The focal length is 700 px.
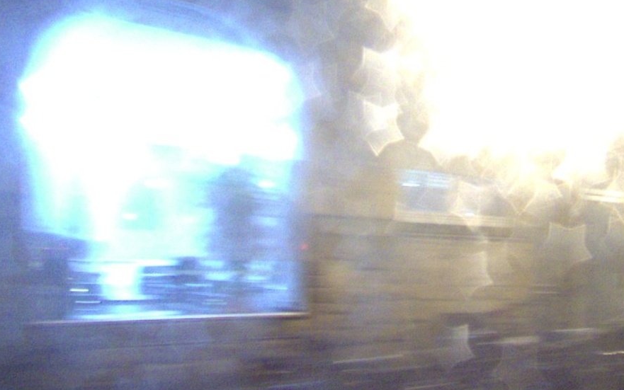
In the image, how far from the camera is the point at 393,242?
27.6ft

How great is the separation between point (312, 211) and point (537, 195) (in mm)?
3475

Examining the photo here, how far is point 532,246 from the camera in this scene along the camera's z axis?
9.40 metres

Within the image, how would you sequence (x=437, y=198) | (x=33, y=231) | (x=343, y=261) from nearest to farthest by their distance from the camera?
(x=33, y=231), (x=343, y=261), (x=437, y=198)

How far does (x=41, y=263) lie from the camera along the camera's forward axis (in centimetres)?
651

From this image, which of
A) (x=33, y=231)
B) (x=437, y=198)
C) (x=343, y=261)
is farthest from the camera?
(x=437, y=198)

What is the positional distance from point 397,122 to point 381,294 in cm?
204

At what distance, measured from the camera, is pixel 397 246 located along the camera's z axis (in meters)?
8.43

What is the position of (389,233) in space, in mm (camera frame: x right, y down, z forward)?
(947, 454, 8405)

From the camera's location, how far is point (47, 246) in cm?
650

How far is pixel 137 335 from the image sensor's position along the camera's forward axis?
675cm

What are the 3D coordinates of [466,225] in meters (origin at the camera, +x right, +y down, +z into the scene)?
(1.98, 0.37, 8.84)

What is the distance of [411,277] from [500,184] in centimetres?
194

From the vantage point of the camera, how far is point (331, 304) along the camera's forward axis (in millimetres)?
7985

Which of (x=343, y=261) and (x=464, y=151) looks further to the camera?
(x=464, y=151)

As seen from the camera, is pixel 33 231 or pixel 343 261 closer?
pixel 33 231

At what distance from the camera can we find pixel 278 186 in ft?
25.7

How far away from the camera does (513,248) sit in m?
9.21

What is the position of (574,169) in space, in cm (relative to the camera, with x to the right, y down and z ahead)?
(372, -35, 978)

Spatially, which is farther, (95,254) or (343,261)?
(343,261)

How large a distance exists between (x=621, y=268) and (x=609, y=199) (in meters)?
1.06

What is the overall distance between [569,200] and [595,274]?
4.53 feet

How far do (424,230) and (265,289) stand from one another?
2134 millimetres
